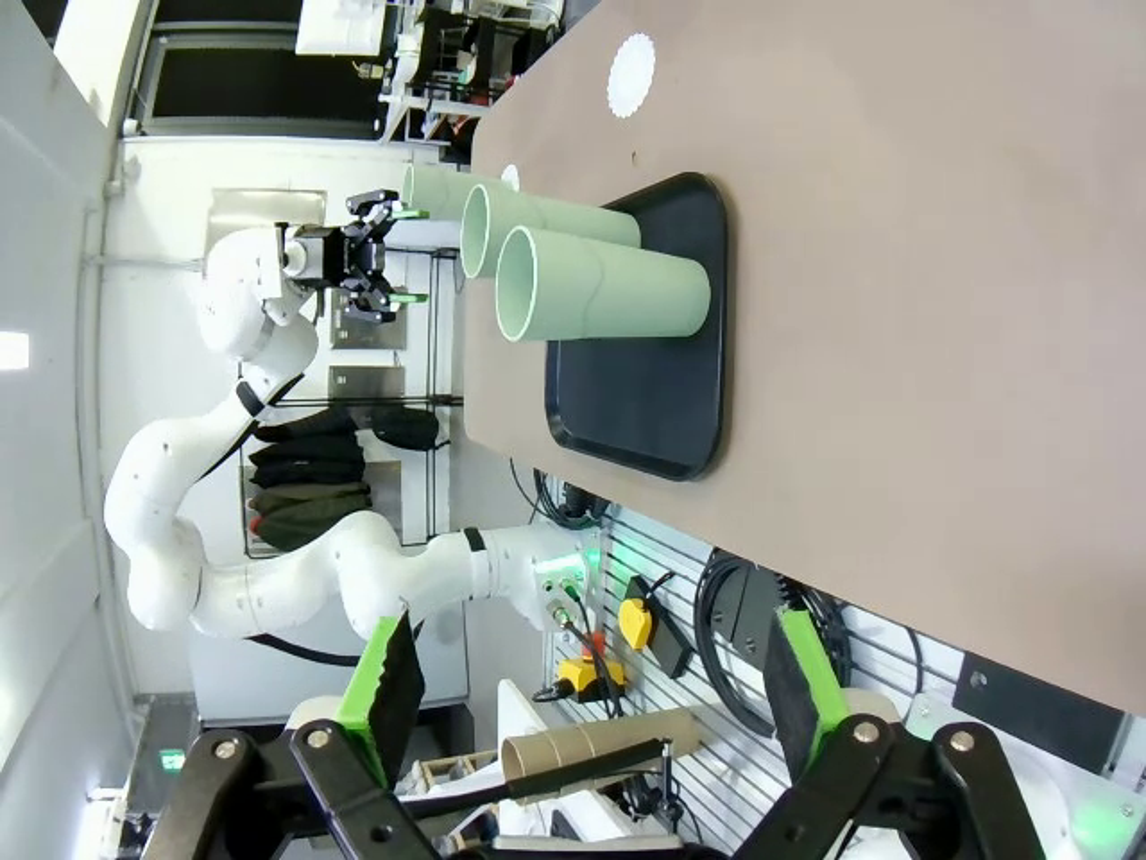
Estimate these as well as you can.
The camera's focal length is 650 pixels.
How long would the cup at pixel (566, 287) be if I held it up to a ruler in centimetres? Approx. 17.1 centimetres
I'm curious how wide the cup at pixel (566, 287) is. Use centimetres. Approx. 7.3 centimetres
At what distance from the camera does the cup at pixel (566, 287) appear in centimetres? Approx. 44.8 centimetres
